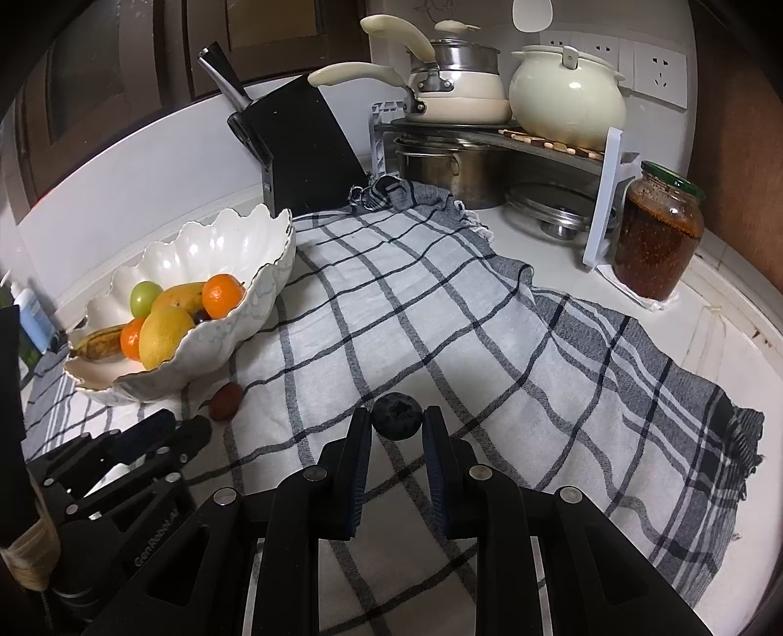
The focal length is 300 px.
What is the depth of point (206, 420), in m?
0.15
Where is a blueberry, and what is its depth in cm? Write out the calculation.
Pixel: (397, 415)
Opposite edges: (386, 438), (406, 394)
Size in the image = √((406 − 386)² + (438 − 394)²) = 48 px
Actual size ≈ 2.0 cm
Depth = focal length × actual size / size in the image = 300 × 2.0 / 48 = 12.5 cm
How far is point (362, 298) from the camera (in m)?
0.28
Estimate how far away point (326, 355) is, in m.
0.23
